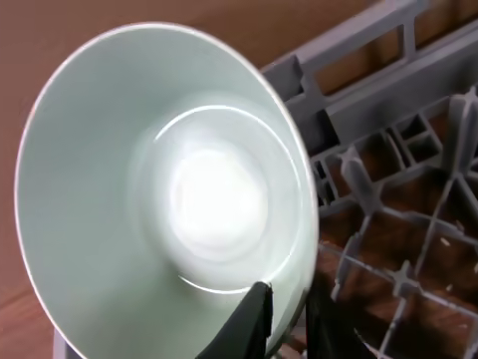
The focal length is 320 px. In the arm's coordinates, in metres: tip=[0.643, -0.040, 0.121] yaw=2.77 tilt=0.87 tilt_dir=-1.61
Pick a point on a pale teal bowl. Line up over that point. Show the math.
Pale teal bowl: at (151, 170)
Spot straight below the gripper: (357, 304)
Gap right in the picture ≈ -0.070 m
Gap up in the picture ≈ 0.054 m
Picture right, in the arm's axes = (cos(yaw), sin(yaw)) = (cos(2.77), sin(2.77)) = (-0.932, 0.363)
Picture up, in the arm's axes = (-sin(yaw), cos(yaw)) = (-0.363, -0.932)
Move = gap right × picture right + gap up × picture up = -0.070 × (-0.932, 0.363) + 0.054 × (-0.363, -0.932) = (0.046, -0.076) m
New position = tip + move = (0.643, -0.040) + (0.046, -0.076) = (0.689, -0.116) m
Length of the move = √(0.046² + (-0.076)²) = 0.089 m
Lined up before moving (within 0.02 m)? 0.089 ≥ 0.02, so no
